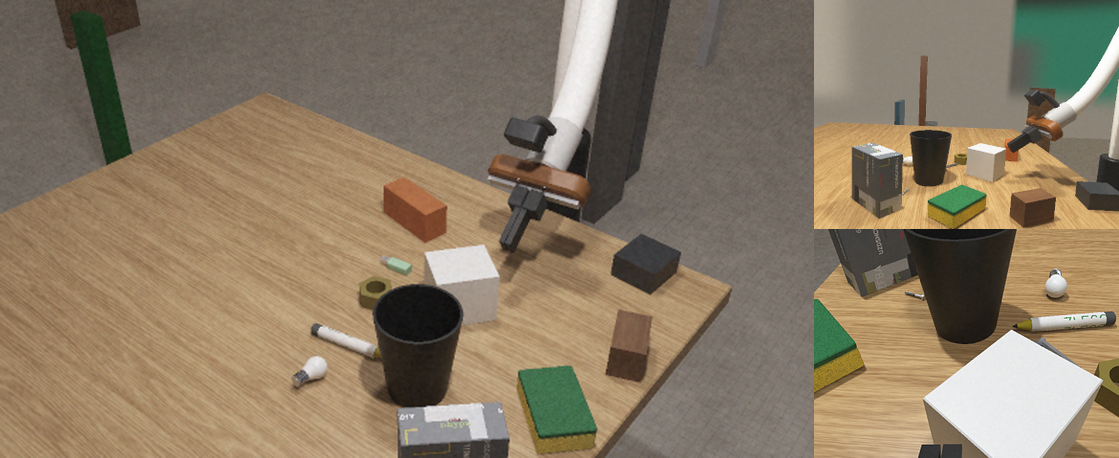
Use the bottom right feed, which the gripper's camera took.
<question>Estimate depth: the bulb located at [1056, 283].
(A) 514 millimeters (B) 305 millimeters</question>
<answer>(B) 305 millimeters</answer>
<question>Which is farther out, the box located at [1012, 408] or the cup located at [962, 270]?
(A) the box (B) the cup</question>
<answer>(B) the cup</answer>
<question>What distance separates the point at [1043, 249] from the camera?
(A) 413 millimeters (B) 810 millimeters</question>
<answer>(A) 413 millimeters</answer>
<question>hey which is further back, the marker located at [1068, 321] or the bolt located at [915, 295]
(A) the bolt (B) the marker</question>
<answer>(A) the bolt</answer>
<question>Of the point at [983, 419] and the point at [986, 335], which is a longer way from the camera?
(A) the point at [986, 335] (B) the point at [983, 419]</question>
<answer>(A) the point at [986, 335]</answer>
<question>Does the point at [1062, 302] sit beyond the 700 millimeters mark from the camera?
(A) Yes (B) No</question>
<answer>(B) No</answer>
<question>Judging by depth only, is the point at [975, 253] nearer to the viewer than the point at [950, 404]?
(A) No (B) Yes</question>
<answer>(A) No</answer>
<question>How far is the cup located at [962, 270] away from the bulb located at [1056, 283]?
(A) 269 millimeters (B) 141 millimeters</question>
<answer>(B) 141 millimeters</answer>
